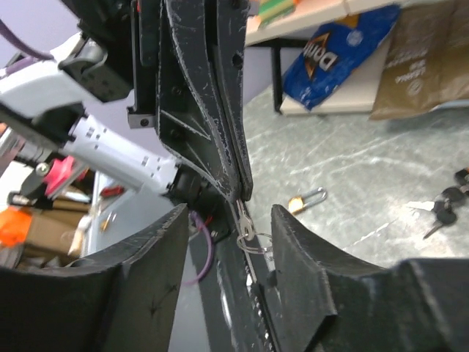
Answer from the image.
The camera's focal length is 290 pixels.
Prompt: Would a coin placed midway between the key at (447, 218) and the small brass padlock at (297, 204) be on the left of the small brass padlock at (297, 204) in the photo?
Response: No.

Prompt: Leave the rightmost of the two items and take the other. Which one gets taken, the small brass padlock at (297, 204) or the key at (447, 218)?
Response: The small brass padlock.

